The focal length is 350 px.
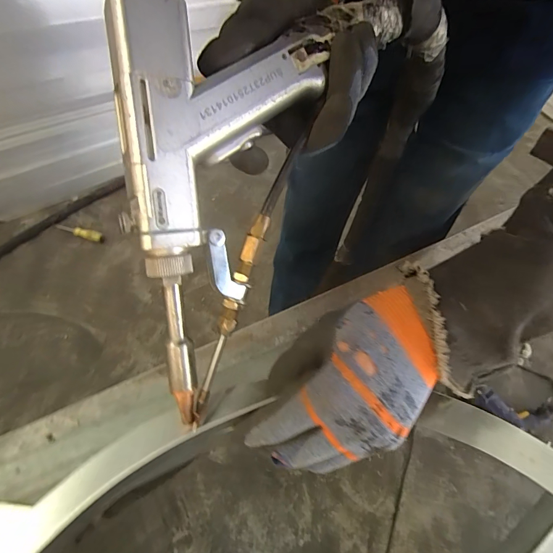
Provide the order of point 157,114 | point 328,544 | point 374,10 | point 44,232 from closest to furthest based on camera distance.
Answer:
point 157,114 < point 374,10 < point 328,544 < point 44,232

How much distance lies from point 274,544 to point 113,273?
877 millimetres

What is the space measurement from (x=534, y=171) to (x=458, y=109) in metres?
0.916

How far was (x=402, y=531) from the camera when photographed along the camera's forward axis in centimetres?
75.3

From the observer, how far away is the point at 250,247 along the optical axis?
0.775 ft

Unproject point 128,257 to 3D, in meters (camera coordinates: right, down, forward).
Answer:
(-0.498, -0.063, 1.186)

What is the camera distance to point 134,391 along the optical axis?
36.7cm

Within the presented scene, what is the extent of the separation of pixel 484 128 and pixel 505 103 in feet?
0.103

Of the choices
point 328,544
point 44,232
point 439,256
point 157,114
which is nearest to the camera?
point 157,114

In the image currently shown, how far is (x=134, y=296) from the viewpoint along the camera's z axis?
1093 mm

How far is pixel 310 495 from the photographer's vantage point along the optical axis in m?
0.790

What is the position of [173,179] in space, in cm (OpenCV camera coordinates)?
(-5.7, -5.3, 19.4)

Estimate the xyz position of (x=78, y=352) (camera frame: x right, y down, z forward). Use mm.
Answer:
(-543, 209, 969)

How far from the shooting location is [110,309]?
1065mm

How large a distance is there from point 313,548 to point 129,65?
0.881 metres

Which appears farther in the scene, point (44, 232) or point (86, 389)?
point (44, 232)

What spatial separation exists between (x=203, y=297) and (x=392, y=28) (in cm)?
95.0

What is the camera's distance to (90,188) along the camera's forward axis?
1.397 metres

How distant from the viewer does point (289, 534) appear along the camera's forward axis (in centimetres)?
74.3

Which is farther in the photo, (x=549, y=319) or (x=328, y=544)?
(x=328, y=544)

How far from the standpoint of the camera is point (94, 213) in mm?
1313

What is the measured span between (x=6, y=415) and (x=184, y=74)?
1003 mm

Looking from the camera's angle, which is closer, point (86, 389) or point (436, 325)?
point (436, 325)
